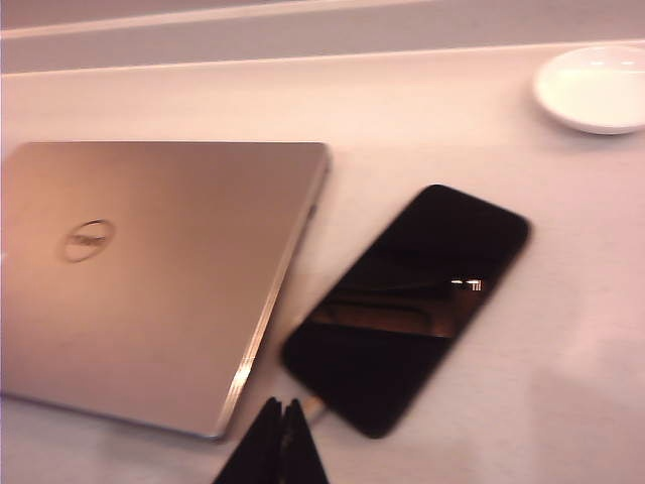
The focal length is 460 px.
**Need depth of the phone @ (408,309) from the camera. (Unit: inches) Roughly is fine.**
The phone @ (408,309) sits about 11 in away.

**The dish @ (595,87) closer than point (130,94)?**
Yes

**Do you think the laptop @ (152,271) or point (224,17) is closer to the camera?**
The closer one is the laptop @ (152,271).

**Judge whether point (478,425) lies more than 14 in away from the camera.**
No

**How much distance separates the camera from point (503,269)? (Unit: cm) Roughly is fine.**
I'd say 27 cm.

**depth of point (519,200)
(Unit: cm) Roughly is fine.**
Its depth is about 32 cm.

